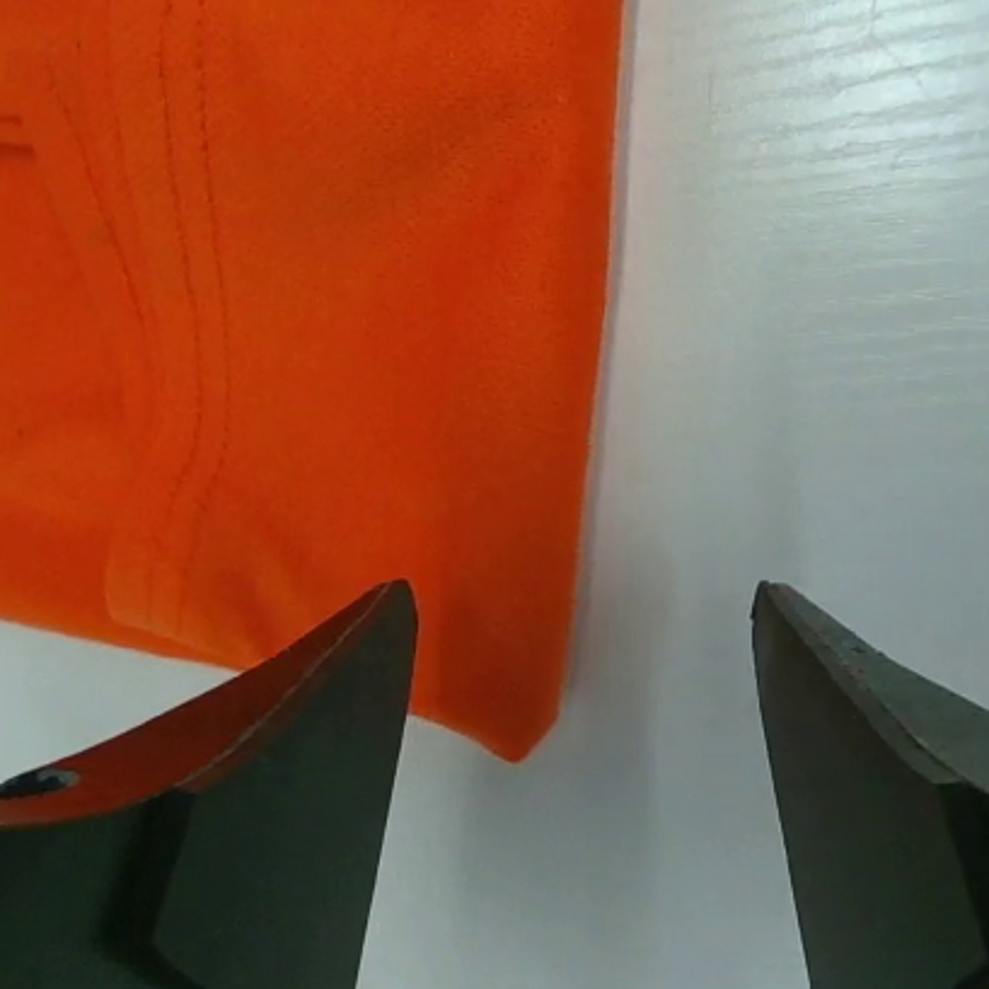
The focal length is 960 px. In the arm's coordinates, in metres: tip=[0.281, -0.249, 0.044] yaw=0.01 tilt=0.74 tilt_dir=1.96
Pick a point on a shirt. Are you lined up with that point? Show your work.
Shirt: at (177, 267)
Going straight down, the gripper lands at: (628, 563)
Error right in the image ≈ -0.085 m
Error up in the image ≈ 0.055 m
Image right, in the arm's axes = (cos(yaw), sin(yaw)) = (cos(0.01), sin(0.01)) = (1.000, 0.010)
Image up, in the arm's axes = (-sin(yaw), cos(yaw)) = (-0.010, 1.000)
Move = error right * image right + error up * image up = -0.085 * (1.000, 0.010) + 0.055 * (-0.010, 1.000) = (-0.086, 0.054) m
Target = tip + move = (0.281, -0.249) + (-0.086, 0.054) = (0.195, -0.195) m
Length of the move = sqrt((-0.086)^2 + 0.054^2) = 0.102 m
Lined up (within 0.02 m)? 0.102 >= 0.02, so no
